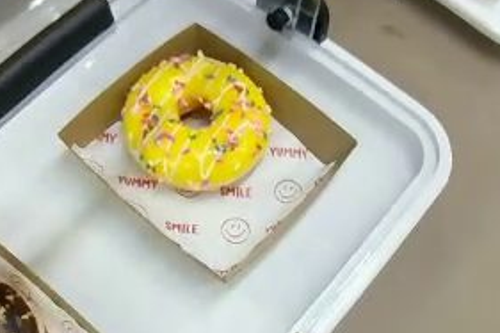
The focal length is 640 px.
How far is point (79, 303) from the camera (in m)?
0.383
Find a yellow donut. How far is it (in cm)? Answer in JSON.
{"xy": [189, 157], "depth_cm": 38.5}
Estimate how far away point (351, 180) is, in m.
0.413
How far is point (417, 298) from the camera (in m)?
0.395
